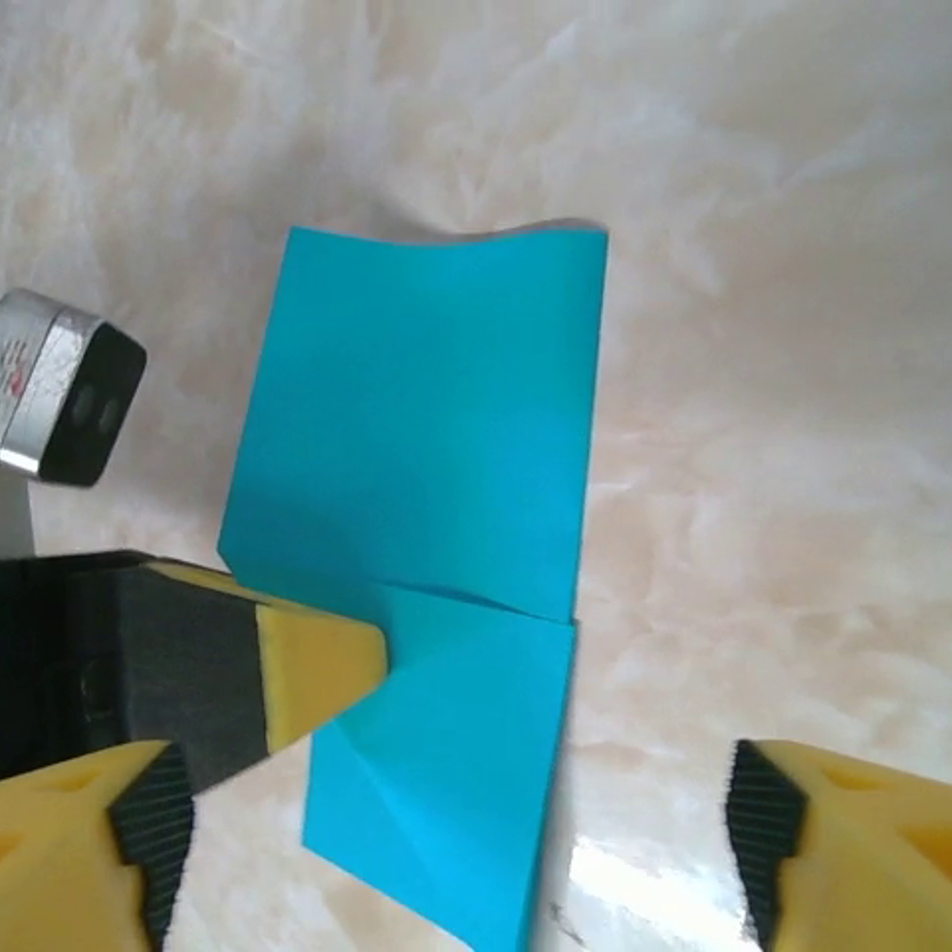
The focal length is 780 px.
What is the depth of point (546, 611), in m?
0.205
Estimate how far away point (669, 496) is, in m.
0.186
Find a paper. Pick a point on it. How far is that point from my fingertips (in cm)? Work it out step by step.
Where the fingertips would meet: pixel (461, 779), depth ≈ 9.3 cm
Paper: pixel (405, 500), depth ≈ 23.9 cm
Forward = object depth - fingertip depth = 23.9 - 9.3 = 14.6 cm
Right of the fingertips ≈ -1.6 cm
Down from the fingertips ≈ -3.0 cm
Straight-line distance = sqrt(forward^2 + right^2 + down^2) = sqrt(14.6^2 + (-1.6)^2 + (-3.0)^2) = 15.0 cm
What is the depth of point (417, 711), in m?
0.230
